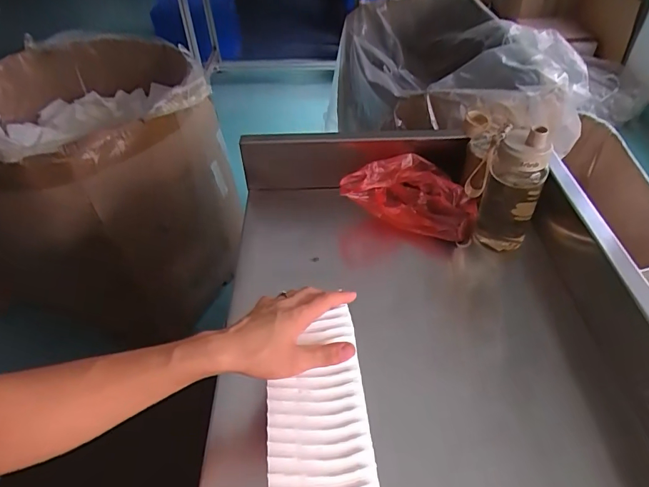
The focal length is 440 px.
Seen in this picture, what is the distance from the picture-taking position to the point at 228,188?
1.548 metres

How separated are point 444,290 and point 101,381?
0.487 m

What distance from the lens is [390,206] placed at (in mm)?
744

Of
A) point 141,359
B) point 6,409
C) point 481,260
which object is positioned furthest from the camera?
point 481,260

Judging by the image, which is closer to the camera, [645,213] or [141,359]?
[141,359]

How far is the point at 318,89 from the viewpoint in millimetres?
2640

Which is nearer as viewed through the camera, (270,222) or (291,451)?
(291,451)

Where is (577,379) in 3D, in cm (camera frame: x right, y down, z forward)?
(31.7, 17.0, 52.7)

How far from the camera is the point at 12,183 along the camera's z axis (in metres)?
1.078

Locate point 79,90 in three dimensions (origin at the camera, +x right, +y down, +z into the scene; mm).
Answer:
(-900, -566, 1684)

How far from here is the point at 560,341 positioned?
566 millimetres

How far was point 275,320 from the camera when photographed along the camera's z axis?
0.453 metres

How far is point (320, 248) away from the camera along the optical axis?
0.826 metres

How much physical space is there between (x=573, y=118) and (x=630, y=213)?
454 mm

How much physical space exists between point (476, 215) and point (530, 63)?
0.398 m

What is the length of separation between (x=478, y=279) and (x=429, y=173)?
195mm

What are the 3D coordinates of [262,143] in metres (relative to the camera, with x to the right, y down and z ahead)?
(-0.107, -0.175, 0.772)

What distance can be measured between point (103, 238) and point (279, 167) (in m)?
0.695

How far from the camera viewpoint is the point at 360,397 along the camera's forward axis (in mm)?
432

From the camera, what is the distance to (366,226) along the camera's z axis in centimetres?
77.9

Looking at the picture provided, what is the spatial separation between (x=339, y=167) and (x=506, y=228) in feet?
1.027

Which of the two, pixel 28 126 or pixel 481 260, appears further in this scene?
pixel 28 126

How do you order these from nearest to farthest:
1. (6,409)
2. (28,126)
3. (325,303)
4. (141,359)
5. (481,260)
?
(6,409) < (141,359) < (325,303) < (481,260) < (28,126)
